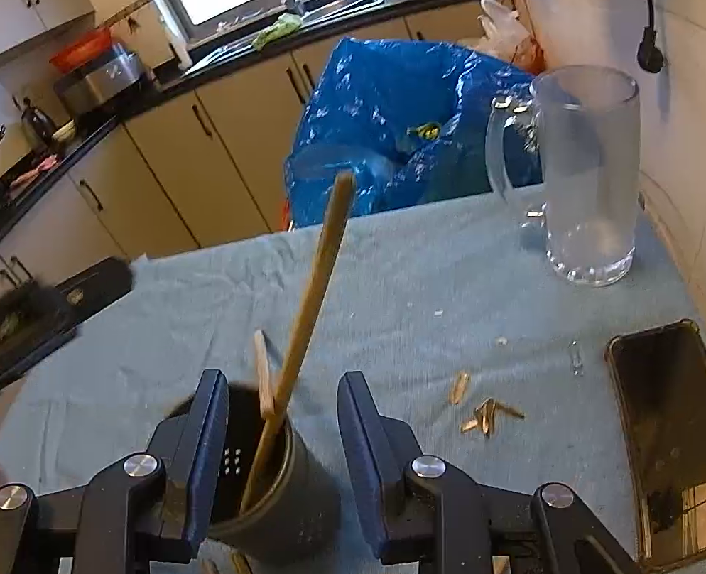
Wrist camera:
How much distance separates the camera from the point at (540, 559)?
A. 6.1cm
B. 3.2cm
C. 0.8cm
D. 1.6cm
A
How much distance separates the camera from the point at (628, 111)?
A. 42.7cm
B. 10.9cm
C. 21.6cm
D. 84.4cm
C
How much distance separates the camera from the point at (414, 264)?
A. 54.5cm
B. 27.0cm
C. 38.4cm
C
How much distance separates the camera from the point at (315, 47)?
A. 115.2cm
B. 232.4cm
A
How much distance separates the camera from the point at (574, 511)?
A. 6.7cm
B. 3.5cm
A
